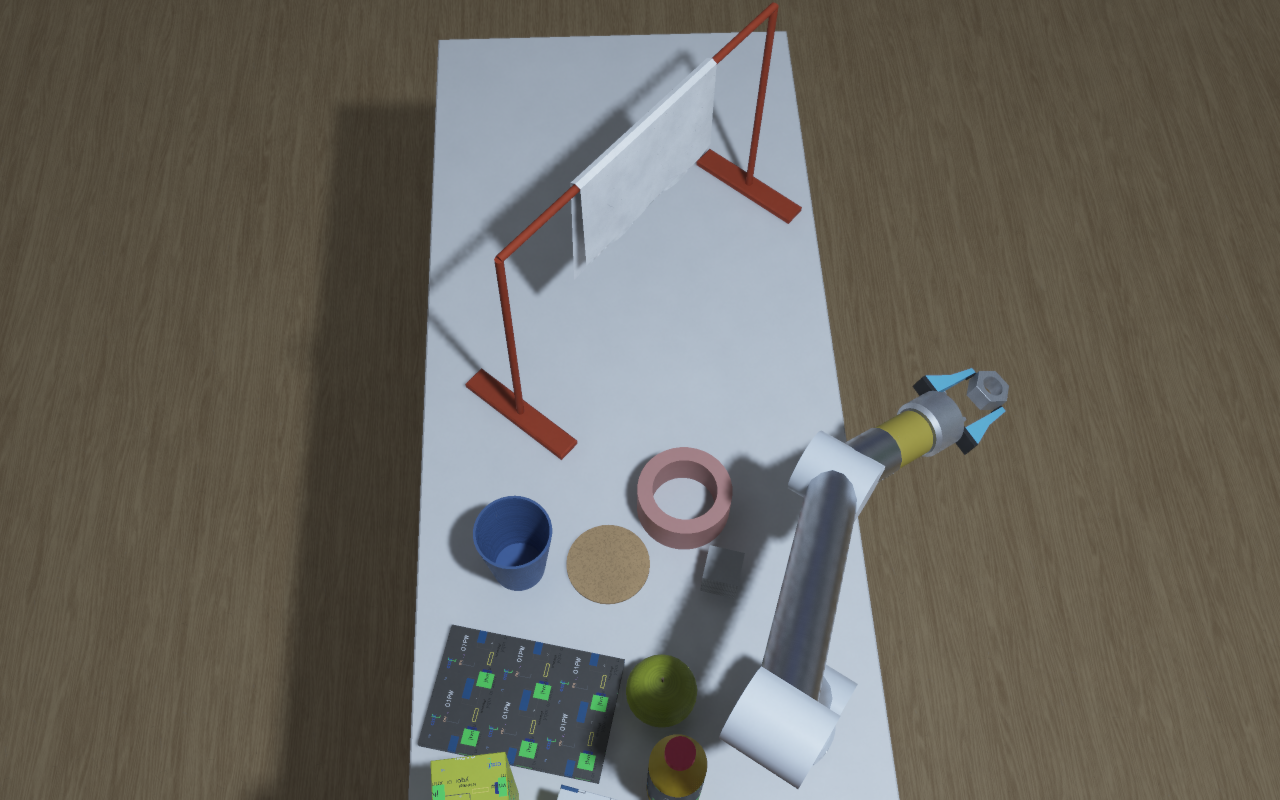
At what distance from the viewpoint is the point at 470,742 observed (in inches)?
52.58

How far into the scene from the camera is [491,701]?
1358mm

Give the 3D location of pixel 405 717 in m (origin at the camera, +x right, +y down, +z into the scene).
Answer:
(-0.436, 0.590, 2.303)

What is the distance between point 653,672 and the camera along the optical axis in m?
1.31

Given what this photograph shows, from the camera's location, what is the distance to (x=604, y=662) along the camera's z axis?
4.530 ft

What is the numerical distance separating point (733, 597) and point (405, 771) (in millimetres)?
1083

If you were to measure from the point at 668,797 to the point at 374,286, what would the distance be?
1781 mm

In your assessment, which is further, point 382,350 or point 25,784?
point 382,350

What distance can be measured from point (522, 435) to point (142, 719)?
1220 mm

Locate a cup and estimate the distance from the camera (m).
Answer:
[514,541], 1.450 m

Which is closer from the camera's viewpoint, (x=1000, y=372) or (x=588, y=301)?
(x=588, y=301)

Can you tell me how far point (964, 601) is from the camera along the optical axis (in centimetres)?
243.1

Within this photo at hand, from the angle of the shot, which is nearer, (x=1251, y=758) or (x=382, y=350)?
(x=1251, y=758)

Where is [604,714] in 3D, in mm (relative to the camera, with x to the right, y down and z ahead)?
(-39, 343, 1353)

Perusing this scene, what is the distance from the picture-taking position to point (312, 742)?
7.475 feet

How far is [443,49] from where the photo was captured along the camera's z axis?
1.84 metres

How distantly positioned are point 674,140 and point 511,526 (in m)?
0.48

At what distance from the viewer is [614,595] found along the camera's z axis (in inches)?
56.10
